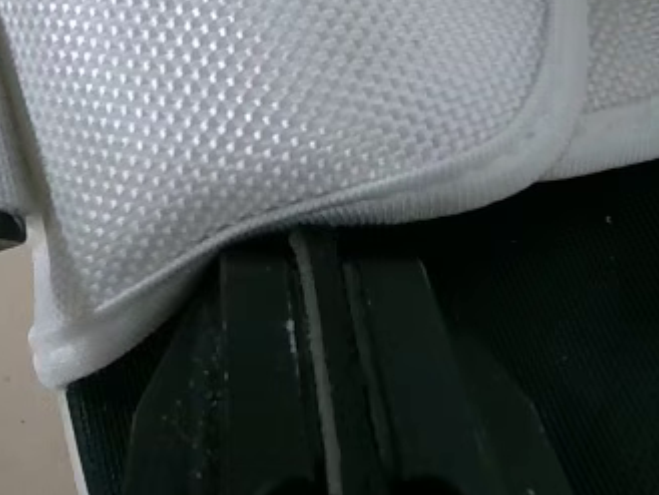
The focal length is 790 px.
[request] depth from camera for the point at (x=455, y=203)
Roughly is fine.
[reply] I'd estimate 8 centimetres.
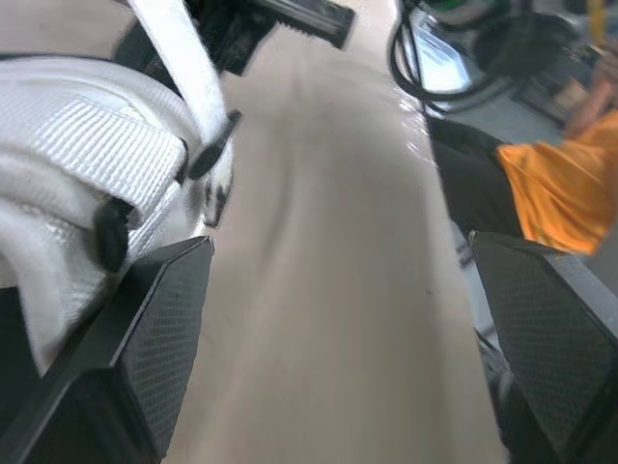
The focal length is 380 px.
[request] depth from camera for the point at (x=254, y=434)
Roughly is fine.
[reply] I'd estimate 12 centimetres.
